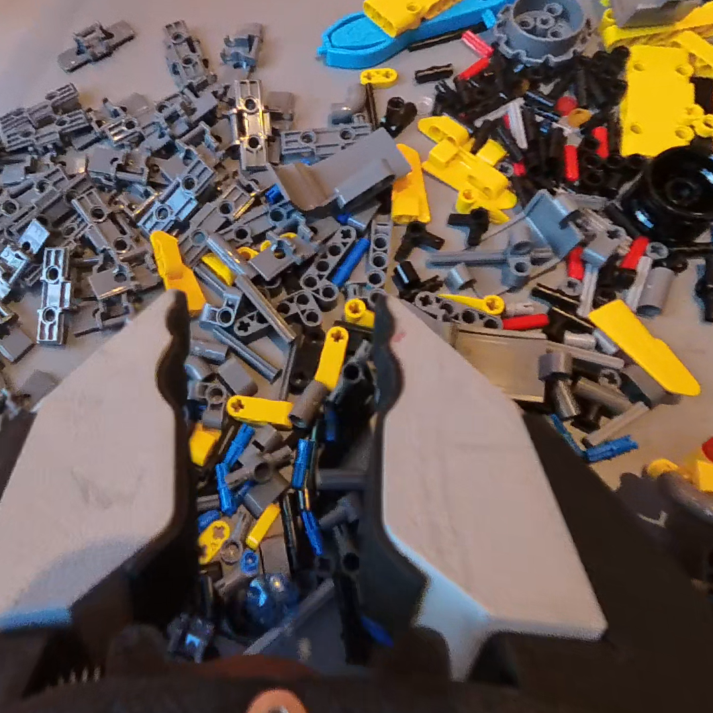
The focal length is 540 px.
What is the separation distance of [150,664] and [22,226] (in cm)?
20.2

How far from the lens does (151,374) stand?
3.79 inches

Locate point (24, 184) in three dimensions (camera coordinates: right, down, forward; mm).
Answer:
(-140, -72, 207)

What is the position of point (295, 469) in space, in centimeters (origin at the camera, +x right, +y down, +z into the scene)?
(-2.3, 3.8, 18.2)

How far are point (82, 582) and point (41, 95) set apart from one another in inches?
10.24

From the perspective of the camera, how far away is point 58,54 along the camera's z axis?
0.246 metres

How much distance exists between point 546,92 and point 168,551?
0.241 meters

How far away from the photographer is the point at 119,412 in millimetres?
87

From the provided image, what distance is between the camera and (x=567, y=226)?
202mm

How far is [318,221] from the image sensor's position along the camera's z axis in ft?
0.687

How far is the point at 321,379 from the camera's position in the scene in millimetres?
190

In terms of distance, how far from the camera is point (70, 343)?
7.77 inches

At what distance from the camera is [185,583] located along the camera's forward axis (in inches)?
2.96

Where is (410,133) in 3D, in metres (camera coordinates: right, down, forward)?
(0.020, -0.095, 0.235)

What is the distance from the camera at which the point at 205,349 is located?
19.2 cm
